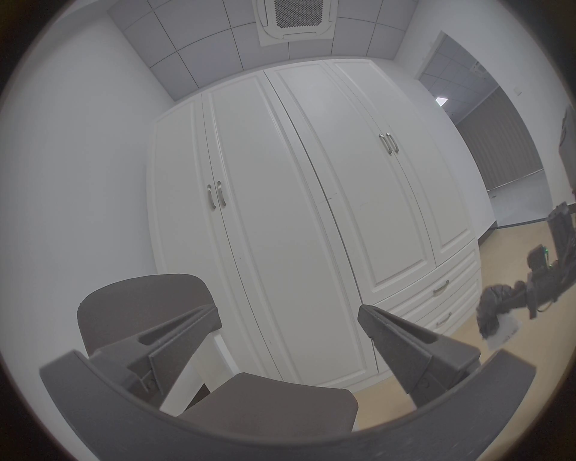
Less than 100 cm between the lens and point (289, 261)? yes
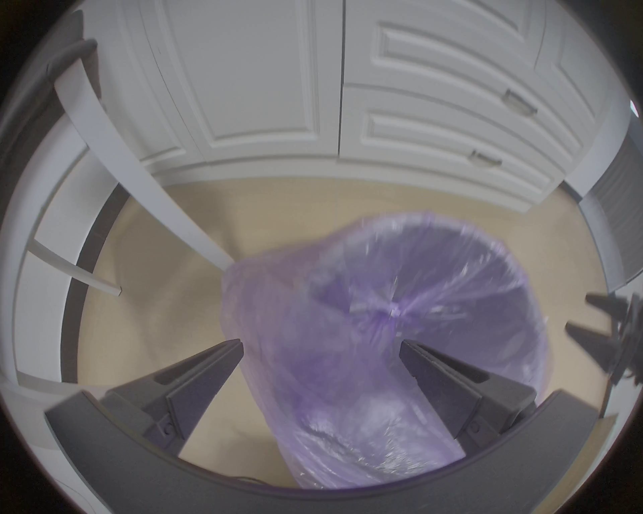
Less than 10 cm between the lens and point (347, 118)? no
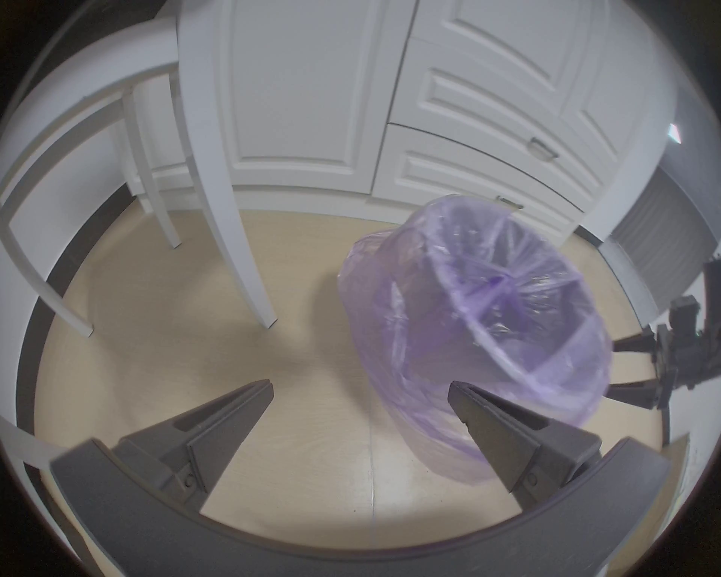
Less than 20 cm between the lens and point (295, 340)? no
